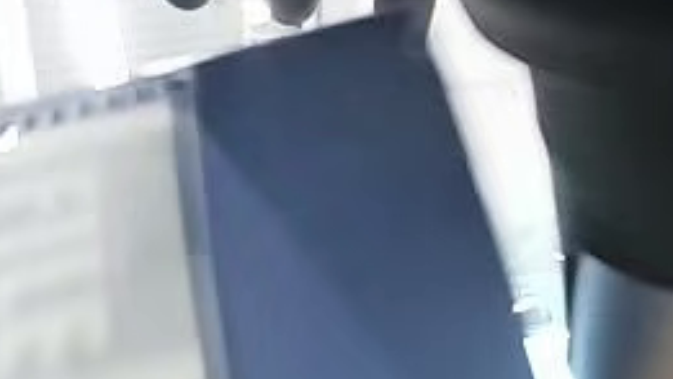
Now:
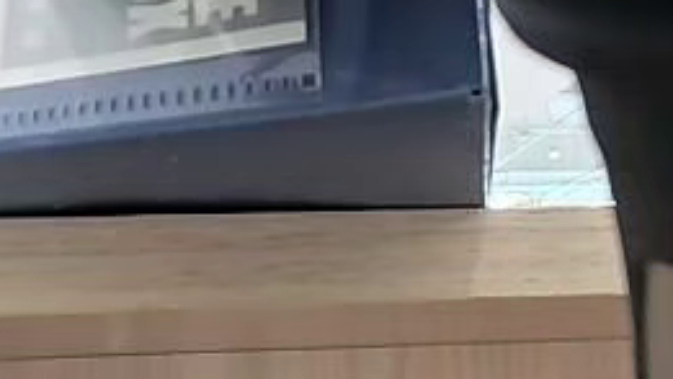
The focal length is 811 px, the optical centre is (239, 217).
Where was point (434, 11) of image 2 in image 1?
moved
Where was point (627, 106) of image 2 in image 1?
on the gripper
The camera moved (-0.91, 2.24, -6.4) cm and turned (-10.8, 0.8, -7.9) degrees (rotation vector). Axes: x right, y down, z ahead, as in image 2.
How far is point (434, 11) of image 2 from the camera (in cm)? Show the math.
Match in image 1: it moved, so can't triangulate
Depth by eye ≈ 10.7 cm
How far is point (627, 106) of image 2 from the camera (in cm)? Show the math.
Match in image 1: it moves with the camera, so can't triangulate
Depth by eye ≈ 6.0 cm
